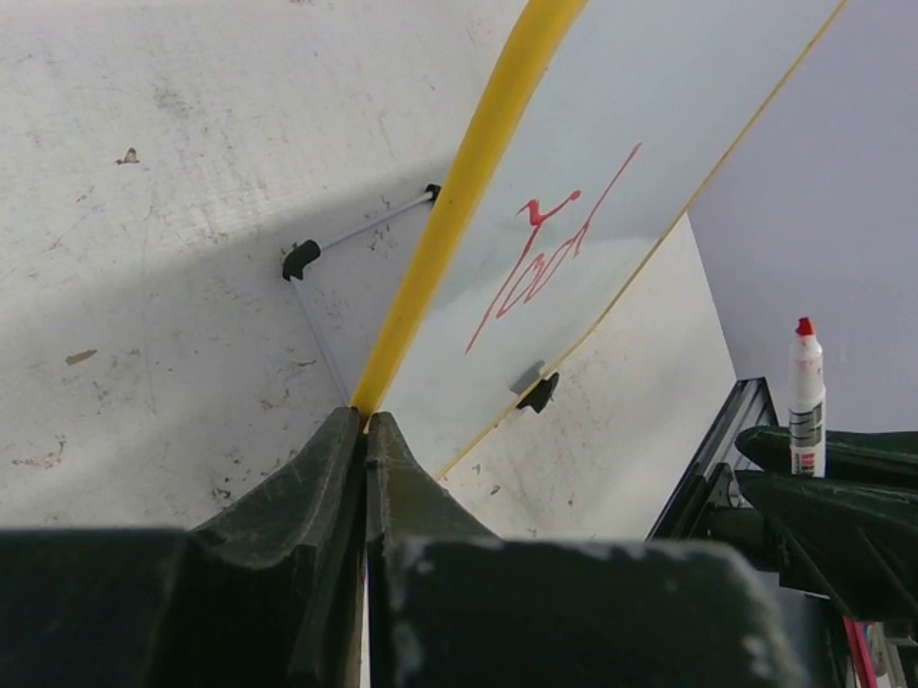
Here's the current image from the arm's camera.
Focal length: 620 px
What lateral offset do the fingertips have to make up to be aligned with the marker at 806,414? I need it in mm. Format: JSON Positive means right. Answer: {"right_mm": 138}
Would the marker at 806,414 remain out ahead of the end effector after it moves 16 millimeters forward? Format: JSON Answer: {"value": true}
